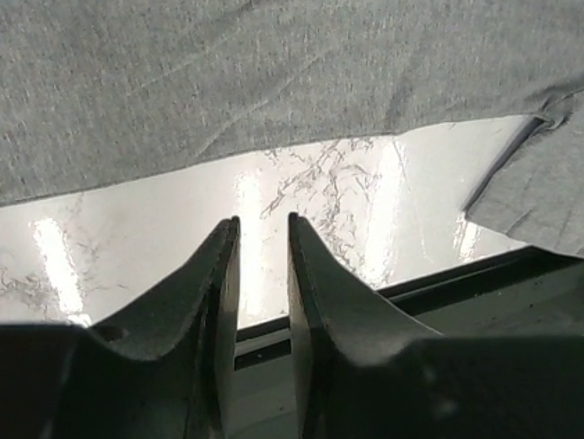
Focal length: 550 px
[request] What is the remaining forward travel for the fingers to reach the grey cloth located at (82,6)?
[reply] Roughly 91 millimetres ahead of the tips.
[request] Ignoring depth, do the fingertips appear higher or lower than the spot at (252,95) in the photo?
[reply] The fingertips are lower in the photo.
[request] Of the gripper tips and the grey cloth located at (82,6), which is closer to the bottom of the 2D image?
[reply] The gripper tips are closer to the bottom edge than the grey cloth located at (82,6).
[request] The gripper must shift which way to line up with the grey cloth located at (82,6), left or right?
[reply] I'd say left.
